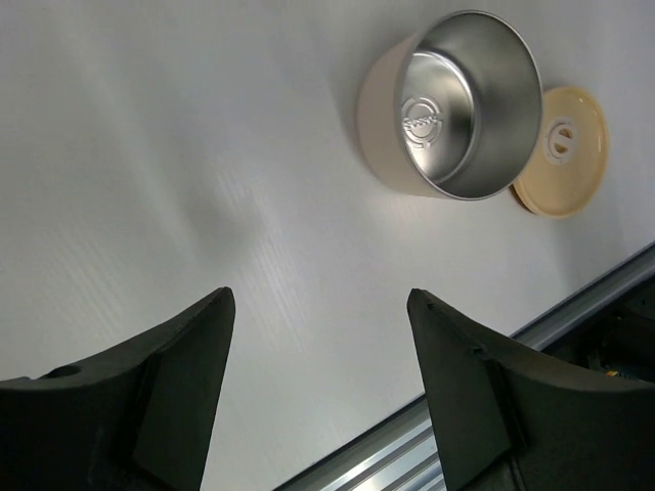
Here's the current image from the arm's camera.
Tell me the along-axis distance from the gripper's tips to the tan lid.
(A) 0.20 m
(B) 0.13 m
(A) 0.20 m
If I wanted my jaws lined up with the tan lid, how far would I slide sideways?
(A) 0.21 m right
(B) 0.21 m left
(A) 0.21 m right
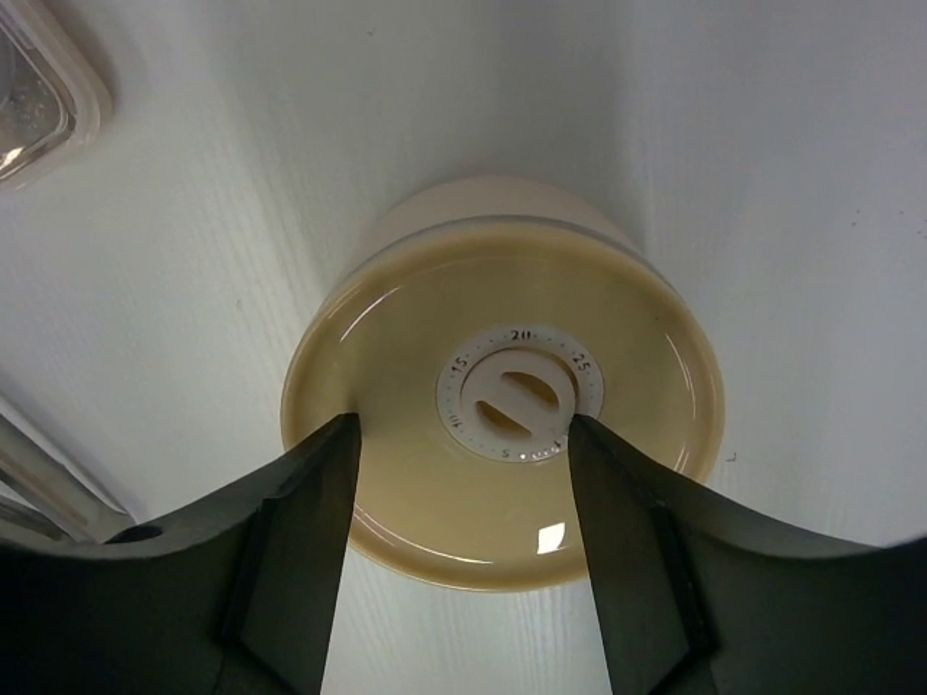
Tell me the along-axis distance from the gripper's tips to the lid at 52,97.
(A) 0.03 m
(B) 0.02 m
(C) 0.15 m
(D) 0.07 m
(D) 0.07 m
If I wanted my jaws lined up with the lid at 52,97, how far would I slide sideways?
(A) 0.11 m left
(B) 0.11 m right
(A) 0.11 m left
